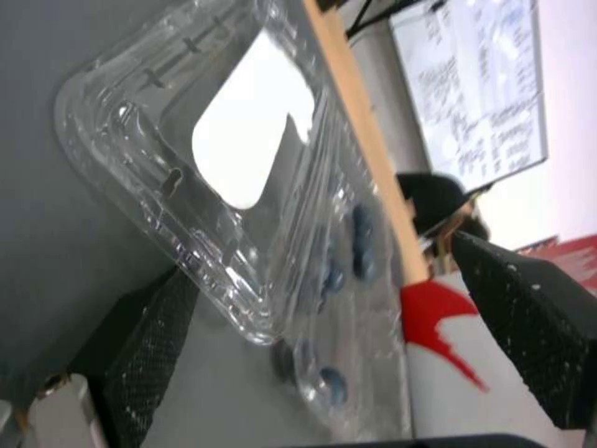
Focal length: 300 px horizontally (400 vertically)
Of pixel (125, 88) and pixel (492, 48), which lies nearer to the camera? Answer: pixel (125, 88)
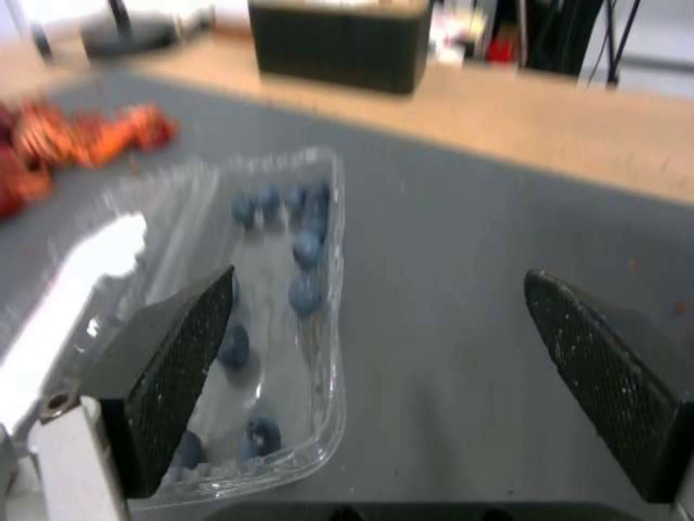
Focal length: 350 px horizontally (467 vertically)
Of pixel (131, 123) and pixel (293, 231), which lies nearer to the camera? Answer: pixel (293, 231)
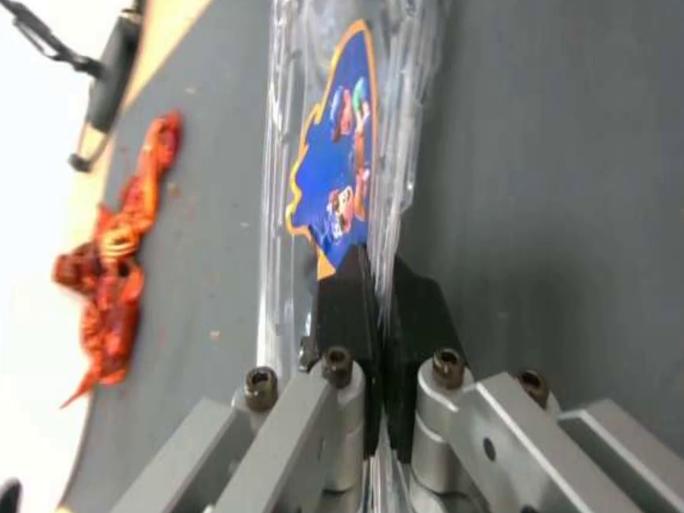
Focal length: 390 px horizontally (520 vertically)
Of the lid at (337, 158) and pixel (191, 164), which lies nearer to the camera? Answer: the lid at (337, 158)
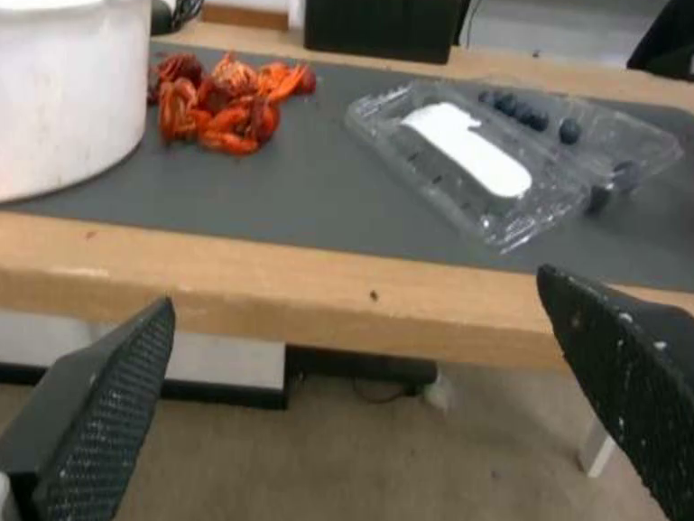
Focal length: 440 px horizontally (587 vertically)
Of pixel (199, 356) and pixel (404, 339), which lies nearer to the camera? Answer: pixel (404, 339)
